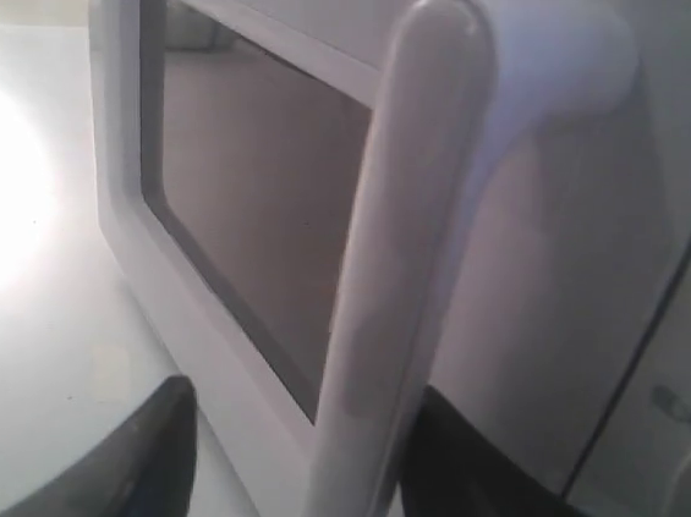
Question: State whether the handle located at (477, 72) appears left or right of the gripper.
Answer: Right

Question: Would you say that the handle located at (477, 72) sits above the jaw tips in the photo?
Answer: Yes

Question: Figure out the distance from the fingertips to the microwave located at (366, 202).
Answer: 5.0cm

